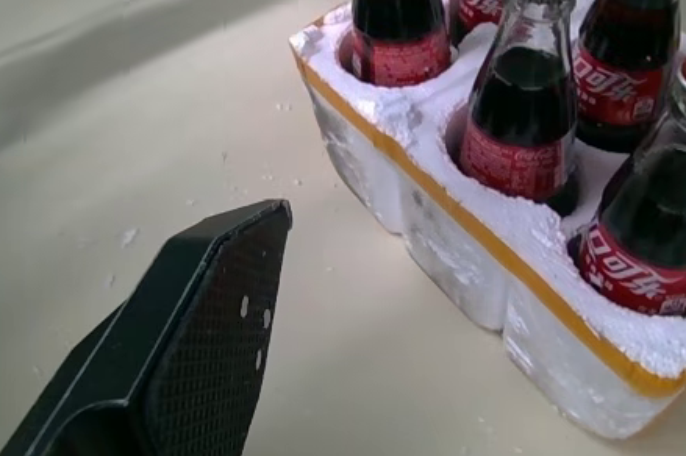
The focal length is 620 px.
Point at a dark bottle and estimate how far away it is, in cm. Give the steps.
Location: (630, 30)
Edge pixels: (587, 13), (678, 29)
Size in pixels = sqrt((678 - 587)**2 + (29 - 13)**2) = 92 px
Actual size ~ 4.2 cm
Distance = focal length * actual size / size in pixels = 620 * 4.2 / 92 = 28.3 cm
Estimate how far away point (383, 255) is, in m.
0.351
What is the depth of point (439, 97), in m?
0.302
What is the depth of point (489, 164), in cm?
26.4
